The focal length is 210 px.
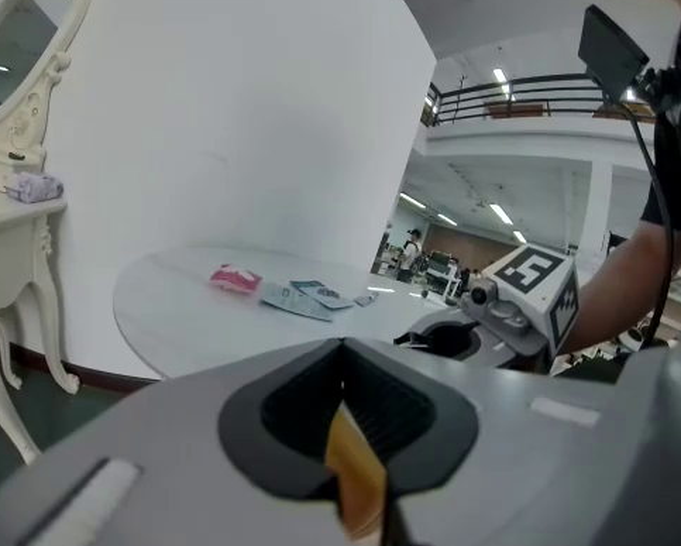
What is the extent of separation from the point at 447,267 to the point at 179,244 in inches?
221.39

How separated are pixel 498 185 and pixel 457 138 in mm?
1579

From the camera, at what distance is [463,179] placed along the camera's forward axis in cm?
359.8

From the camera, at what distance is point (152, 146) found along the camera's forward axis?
1.417 ft

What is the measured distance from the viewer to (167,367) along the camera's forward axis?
180 mm

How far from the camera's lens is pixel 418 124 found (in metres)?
0.886

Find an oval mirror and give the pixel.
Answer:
(28,44)

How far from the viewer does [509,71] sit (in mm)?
2896

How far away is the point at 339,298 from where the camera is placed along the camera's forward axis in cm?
55.3

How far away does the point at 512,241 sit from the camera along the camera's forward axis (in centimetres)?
497.0

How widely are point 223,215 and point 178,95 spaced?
0.407m

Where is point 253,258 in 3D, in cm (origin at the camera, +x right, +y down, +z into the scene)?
(-26.8, -3.9, 62.9)

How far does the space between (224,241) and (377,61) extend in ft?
3.212

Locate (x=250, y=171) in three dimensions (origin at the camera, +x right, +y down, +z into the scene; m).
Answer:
(-0.299, -0.325, 0.615)

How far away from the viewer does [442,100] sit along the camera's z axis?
2.773 metres

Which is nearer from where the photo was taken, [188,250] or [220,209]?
[188,250]

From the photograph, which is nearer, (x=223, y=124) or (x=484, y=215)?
(x=223, y=124)

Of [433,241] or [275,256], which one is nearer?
[275,256]
